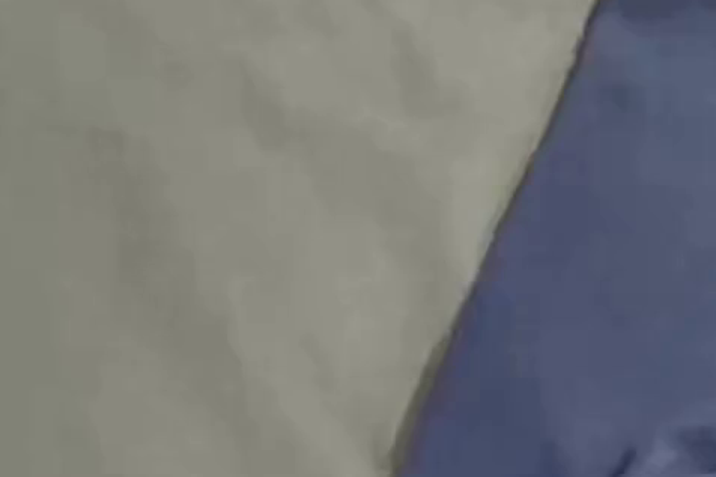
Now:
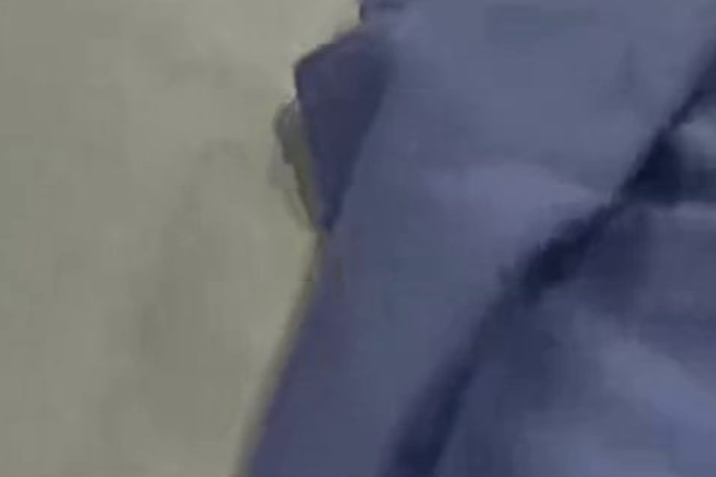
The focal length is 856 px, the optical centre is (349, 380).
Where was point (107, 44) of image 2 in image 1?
out of view
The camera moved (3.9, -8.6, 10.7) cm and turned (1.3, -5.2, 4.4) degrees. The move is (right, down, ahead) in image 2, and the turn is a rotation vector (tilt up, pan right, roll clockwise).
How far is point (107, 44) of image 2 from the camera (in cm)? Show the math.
In image 1: out of view, so can't triangulate
Depth by eye ≈ 25.8 cm
